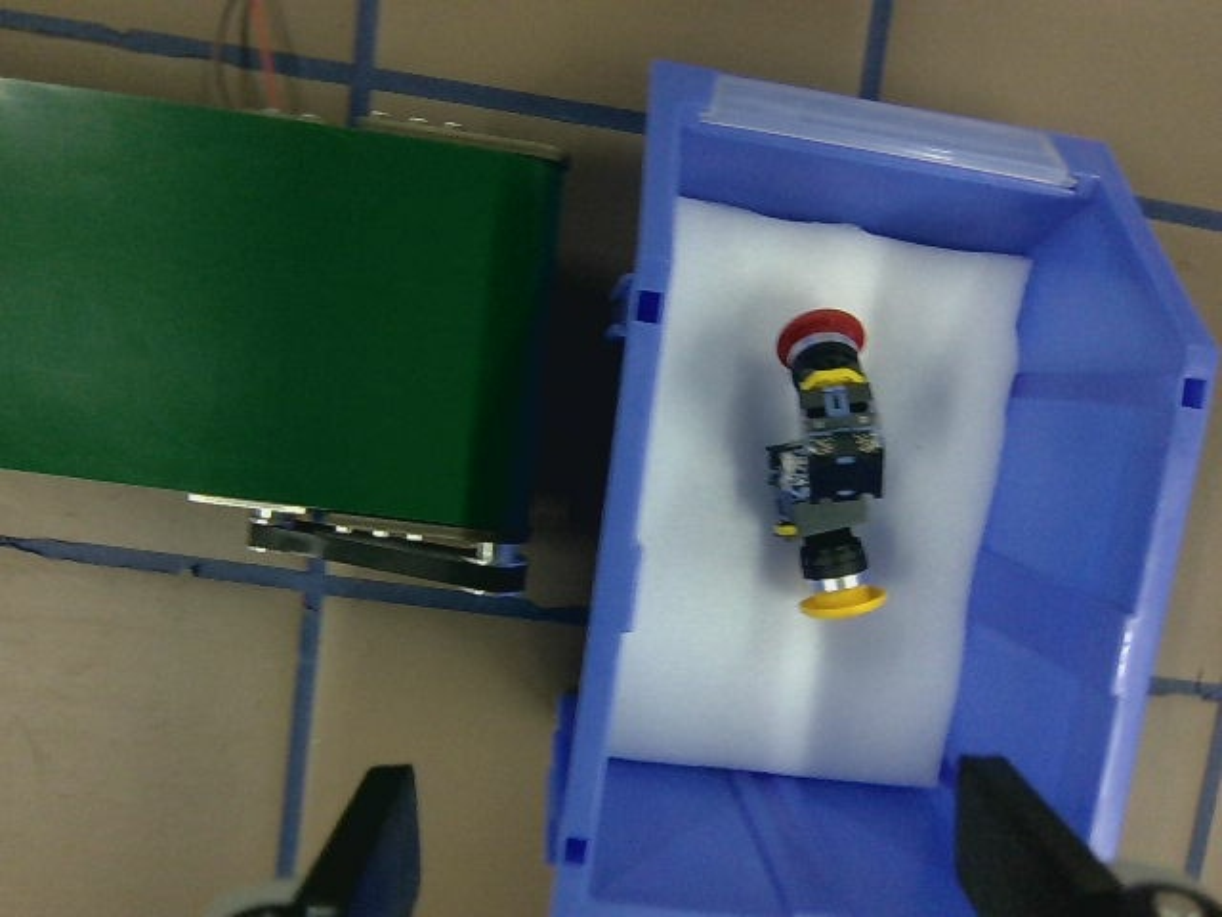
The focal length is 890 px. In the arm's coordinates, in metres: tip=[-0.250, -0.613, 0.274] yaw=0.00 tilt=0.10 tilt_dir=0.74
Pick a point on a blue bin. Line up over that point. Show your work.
Blue bin: pixel (1104, 421)
Where the gripper would land: (624, 617)
Offset right in the image ≈ 0.192 m
Offset up in the image ≈ 0.062 m
Image right, in the arm's axes = (cos(yaw), sin(yaw)) = (cos(0.00), sin(0.00)) = (1.000, 0.000)
Image up, in the arm's axes = (-sin(yaw), cos(yaw)) = (0.000, 1.000)
Move = offset right × image right + offset up × image up = 0.192 × (1.000, 0.000) + 0.062 × (0.000, 1.000) = (0.192, 0.062) m
Goal = tip + move = (-0.250, -0.613) + (0.192, 0.062) = (-0.058, -0.551) m
Length of the move = √(0.192² + 0.062²) = 0.202 m
Already lined up (within 0.02 m)? 0.202 ≥ 0.02, so no
